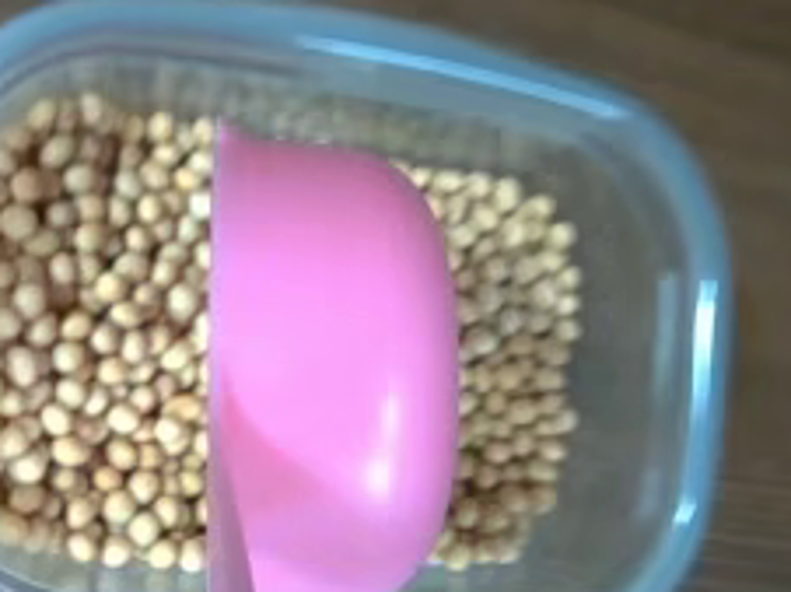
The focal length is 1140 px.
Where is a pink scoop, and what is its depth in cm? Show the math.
Position in the image: (334, 380)
Edge pixels: (211, 371), (456, 371)
Size in the image = 456 - 211 = 245 px
True size ≈ 3.2 cm
Depth = focal length · true size / size in the image = 1140 · 3.2 / 245 = 14.9 cm
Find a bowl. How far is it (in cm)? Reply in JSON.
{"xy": [341, 78], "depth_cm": 21.5}
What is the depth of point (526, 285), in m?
0.256
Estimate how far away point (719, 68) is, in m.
0.312
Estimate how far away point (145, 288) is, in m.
0.207
